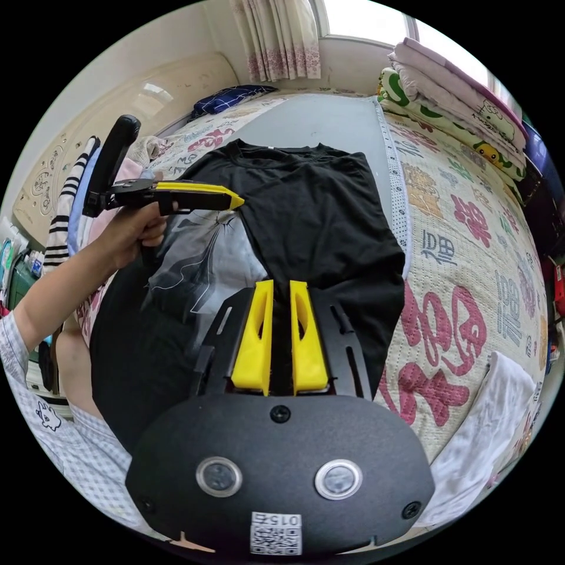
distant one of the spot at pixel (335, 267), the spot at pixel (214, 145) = spot at pixel (214, 145)
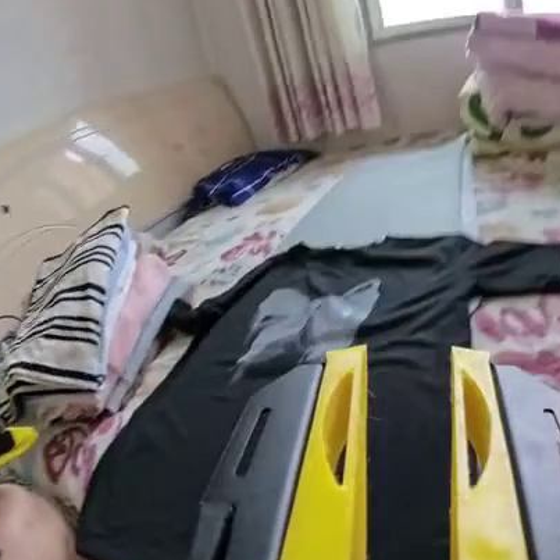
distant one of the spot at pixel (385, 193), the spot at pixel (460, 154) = spot at pixel (460, 154)
